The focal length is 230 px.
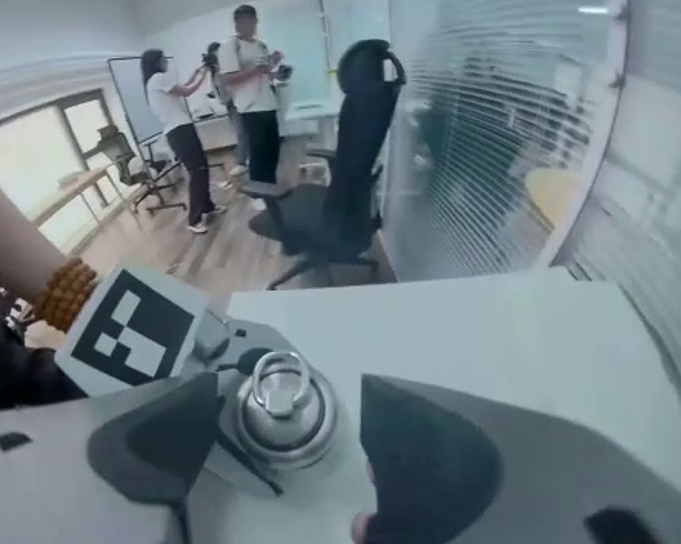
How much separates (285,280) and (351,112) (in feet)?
3.074

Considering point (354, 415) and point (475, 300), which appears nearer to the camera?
point (354, 415)

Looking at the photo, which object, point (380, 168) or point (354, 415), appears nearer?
point (354, 415)

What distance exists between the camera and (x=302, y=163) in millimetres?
2969

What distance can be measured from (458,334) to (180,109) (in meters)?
2.238

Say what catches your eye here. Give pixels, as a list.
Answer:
- steel lid (280, 409)

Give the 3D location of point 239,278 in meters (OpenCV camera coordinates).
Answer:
(-0.680, 0.051, 1.462)

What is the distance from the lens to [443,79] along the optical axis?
25.74 inches

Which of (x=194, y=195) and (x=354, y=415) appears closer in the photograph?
(x=354, y=415)

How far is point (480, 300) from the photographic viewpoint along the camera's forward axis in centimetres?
33.1

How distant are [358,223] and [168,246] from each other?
5.900ft

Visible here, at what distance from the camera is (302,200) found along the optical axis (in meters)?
1.133

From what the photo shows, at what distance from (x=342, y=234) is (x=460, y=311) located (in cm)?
67.0

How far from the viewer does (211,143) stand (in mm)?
3223

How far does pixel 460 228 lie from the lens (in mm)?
791

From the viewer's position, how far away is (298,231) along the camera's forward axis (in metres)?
0.950

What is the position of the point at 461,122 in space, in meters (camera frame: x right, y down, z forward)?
(0.406, -0.463, 0.647)

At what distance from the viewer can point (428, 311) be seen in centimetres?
32.1
